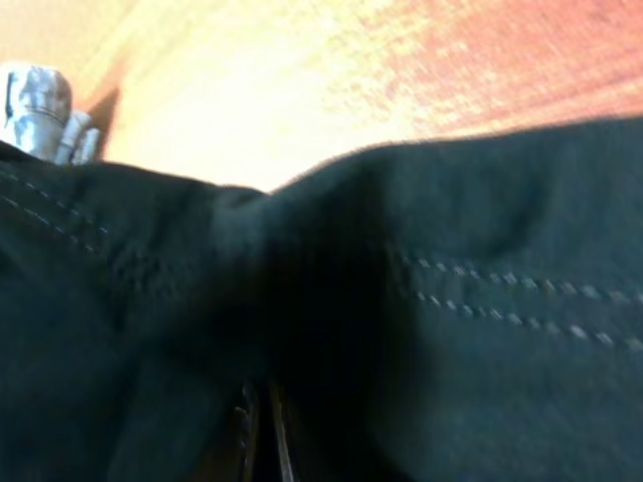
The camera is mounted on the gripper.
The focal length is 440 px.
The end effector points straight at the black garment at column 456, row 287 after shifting 0.04 m right and 0.02 m up.
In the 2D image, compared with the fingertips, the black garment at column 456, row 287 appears higher.
